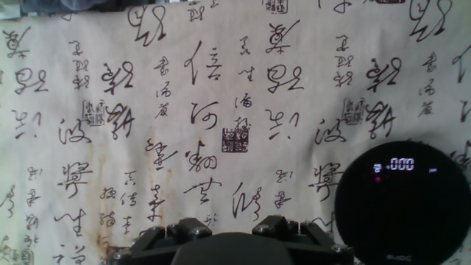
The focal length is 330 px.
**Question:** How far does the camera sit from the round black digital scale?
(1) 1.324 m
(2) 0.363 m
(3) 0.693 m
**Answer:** 2

